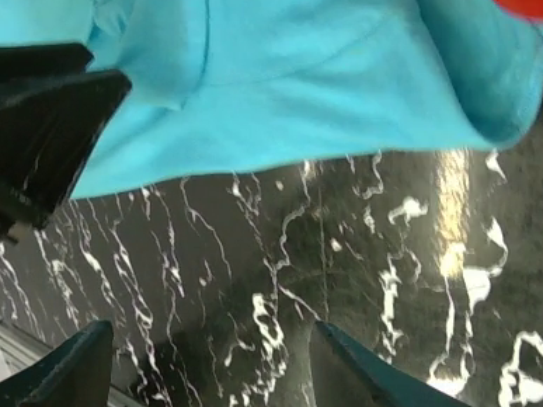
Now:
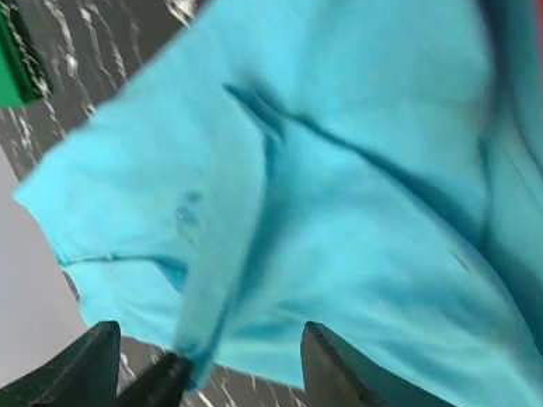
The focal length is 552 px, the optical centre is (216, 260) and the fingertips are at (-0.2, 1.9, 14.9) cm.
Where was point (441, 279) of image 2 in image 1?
out of view
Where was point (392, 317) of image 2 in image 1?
[300, 41]
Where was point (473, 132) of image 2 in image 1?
out of view
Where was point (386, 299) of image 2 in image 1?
[297, 21]
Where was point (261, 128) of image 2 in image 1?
out of view
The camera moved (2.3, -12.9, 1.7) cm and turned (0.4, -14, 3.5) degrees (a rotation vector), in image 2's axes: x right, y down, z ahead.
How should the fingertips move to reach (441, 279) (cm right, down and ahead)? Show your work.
Same point in image 1: out of view, so can't triangulate
Depth by eye ~ 19.7 cm
Right of the camera = (x - centre x) * depth / focal length = (441 - 216) * 19.7 / 552 = 8.0 cm
Down from the camera = (y - centre y) * depth / focal length = (279 - 260) * 19.7 / 552 = 0.7 cm
From the fingertips = (right, down, depth) - fingertips = (8.0, 0.7, 19.7) - (-0.2, 1.9, 14.9) = (8.2, -1.2, 4.8) cm
Would closing now pinch that exact spot? no
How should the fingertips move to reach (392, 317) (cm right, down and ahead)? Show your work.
Same point in image 1: (300, 41)
Lens distortion: small
With the camera's turn undone = (300, 41) rotated by (-0.4, 14, -3.5) degrees = (431, 21)
Shift in y = 21 - 317 = -296 px
Pixels from centre = 21 - 260 = -239 px
Depth = (focal length * move down - pixels from centre * move ahead) / shift = (552 * (-12.9) - (-239) * 1.7) / (-296) = (-7120.8 - (-406.3)) / (-296) = -6714.5 / (-296) = 22.7 cm
Right of the camera = (x - centre x) * depth / focal length = (392 - 216) * 22.7 / 552 = 7.2 cm
Down from the camera = (y - centre y) * depth / focal length = (317 - 260) * 22.7 / 552 = 2.3 cm
From the fingertips = (right, down, depth) - fingertips = (7.2, 2.3, 22.7) - (-0.2, 1.9, 14.9) = (7.4, 0.4, 7.8) cm
Would closing now pinch that exact spot? no
